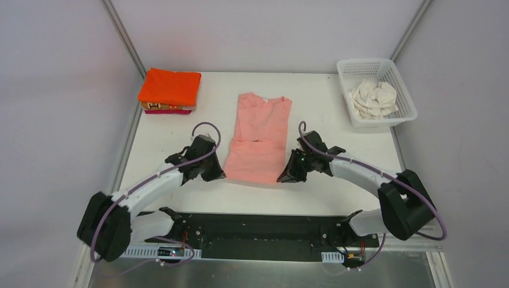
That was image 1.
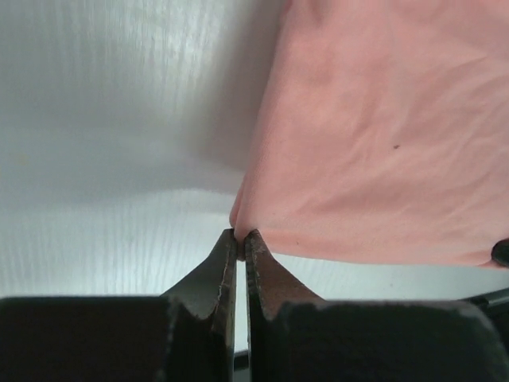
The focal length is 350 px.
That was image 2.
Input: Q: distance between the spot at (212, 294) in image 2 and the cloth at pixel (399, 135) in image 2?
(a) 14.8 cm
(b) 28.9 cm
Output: a
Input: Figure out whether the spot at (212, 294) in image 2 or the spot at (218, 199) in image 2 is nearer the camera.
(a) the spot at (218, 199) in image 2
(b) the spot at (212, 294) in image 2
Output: b
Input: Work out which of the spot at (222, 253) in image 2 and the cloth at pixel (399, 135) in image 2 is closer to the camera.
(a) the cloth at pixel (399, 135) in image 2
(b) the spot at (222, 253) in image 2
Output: b
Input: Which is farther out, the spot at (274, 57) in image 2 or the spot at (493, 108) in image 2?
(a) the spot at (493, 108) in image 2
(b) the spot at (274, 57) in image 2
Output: a
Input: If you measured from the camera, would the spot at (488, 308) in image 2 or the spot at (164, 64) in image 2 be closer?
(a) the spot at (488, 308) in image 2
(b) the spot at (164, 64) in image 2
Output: b
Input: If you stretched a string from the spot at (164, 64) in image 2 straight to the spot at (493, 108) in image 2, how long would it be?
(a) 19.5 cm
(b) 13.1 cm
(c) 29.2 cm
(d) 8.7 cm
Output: a
